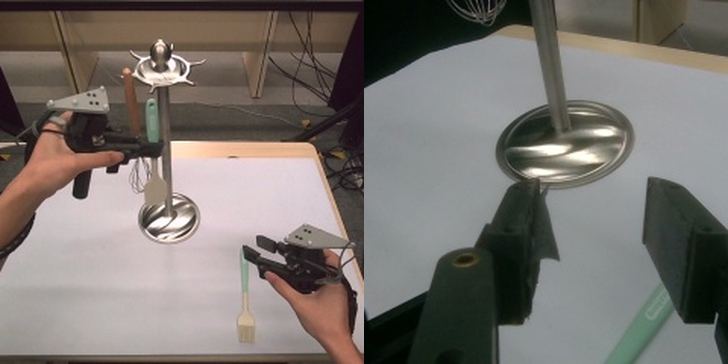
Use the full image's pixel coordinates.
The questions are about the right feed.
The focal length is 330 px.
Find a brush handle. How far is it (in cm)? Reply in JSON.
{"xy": [640, 331], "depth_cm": 20.3}
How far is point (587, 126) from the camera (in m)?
0.35
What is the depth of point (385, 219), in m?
0.31
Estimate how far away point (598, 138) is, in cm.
33.9
